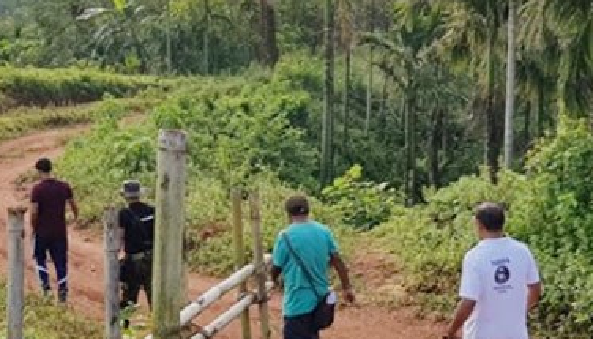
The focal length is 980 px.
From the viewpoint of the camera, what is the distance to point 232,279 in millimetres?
5354

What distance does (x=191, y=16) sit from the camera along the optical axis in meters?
39.9

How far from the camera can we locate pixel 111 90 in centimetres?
3293

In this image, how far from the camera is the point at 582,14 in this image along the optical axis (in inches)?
707

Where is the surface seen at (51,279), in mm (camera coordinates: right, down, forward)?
(-2812, 1265, 11095)

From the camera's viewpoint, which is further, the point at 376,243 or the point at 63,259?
the point at 376,243

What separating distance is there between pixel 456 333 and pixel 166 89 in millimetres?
28585

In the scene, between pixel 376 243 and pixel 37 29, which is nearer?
pixel 376 243

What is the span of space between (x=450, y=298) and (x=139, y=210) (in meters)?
3.92

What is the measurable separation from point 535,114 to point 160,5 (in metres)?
23.0

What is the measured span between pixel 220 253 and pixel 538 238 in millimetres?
4293

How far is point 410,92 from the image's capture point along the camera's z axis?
81.2 feet

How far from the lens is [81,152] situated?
67.1 feet

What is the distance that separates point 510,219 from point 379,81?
22961mm

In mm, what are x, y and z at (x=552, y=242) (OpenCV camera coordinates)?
(2833, 808, 11103)

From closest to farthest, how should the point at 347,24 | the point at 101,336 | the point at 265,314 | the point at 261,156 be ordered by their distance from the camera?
the point at 265,314 → the point at 101,336 → the point at 261,156 → the point at 347,24

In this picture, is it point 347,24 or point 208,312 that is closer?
point 208,312

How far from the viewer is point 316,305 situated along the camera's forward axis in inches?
259

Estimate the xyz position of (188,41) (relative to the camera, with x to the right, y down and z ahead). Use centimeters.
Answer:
(-452, -533, 4097)

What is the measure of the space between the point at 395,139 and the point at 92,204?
651 inches

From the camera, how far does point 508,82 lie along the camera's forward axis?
1609 cm

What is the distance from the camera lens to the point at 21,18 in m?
55.4

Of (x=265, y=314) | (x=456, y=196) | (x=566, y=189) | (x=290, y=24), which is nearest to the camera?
(x=265, y=314)
